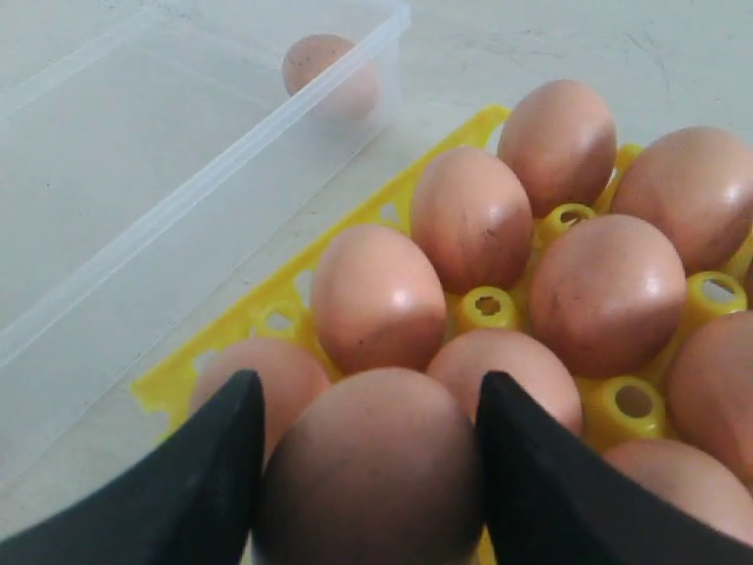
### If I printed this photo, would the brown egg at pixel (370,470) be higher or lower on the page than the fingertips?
lower

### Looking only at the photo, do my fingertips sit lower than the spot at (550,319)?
yes

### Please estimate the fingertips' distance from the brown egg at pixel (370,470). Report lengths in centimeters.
3

